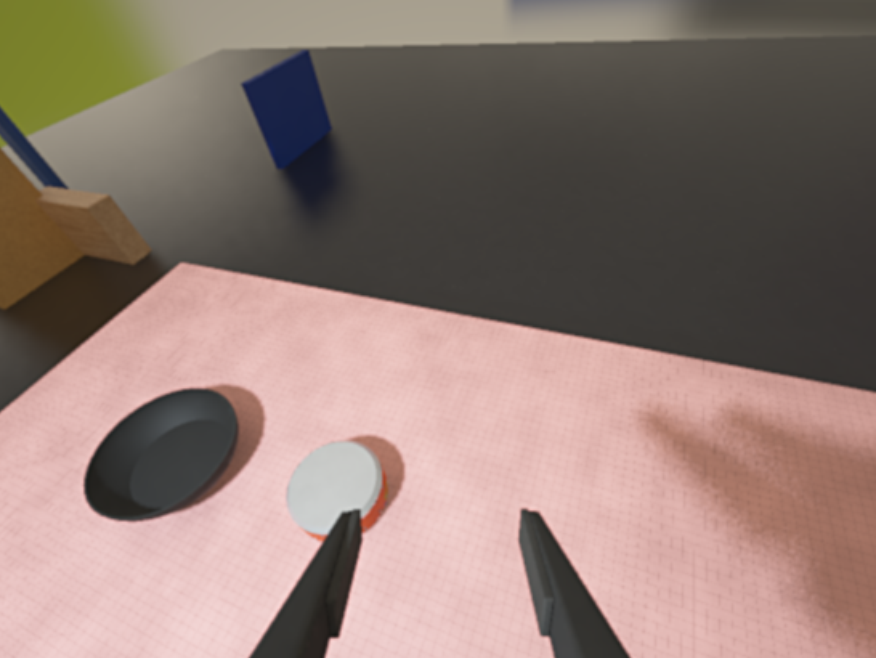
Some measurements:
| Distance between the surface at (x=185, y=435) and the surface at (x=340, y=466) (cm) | 20.4 |
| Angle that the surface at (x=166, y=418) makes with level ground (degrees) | 54 |
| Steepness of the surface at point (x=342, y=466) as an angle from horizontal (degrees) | 0 |
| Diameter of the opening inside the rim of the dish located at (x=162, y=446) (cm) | 13.6 |
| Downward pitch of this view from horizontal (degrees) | 45 |
